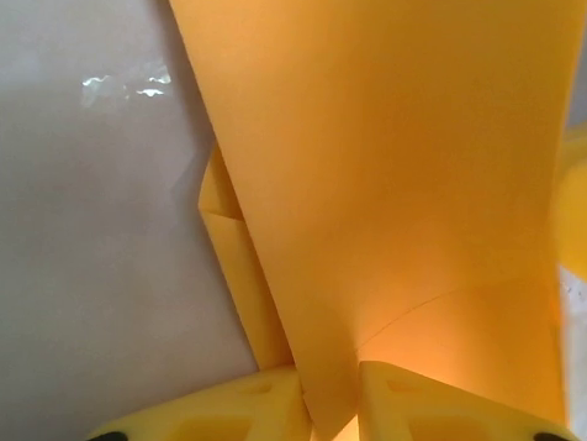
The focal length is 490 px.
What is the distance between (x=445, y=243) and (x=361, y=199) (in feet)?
0.091

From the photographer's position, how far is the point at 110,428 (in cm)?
6.7

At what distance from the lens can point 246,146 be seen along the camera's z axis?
7.5 centimetres

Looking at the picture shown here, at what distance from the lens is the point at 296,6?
0.243ft

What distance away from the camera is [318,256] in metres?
0.087

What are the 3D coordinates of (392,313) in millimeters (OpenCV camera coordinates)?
(21, 19, 100)

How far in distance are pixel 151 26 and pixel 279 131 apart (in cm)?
2.4

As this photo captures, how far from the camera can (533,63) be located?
109 mm

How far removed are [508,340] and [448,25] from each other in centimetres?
8.4

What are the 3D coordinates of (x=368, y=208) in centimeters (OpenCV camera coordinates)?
(1.4, -0.2, 9.1)

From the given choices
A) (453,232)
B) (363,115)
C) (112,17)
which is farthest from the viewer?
(453,232)

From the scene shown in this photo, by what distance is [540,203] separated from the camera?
0.124 m

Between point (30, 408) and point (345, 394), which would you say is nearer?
point (30, 408)

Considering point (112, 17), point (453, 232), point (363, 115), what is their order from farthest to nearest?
point (453, 232) > point (363, 115) > point (112, 17)

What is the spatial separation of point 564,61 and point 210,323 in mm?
104

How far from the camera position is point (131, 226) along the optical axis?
70 millimetres

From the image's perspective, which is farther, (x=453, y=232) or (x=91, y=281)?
(x=453, y=232)

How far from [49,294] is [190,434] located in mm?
28

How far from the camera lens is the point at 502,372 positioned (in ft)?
0.424

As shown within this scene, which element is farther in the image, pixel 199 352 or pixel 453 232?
pixel 453 232

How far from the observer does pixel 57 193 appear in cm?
6.4

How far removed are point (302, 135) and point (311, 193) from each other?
0.010 m

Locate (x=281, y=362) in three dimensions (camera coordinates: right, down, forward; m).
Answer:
(-0.002, 0.025, 0.088)
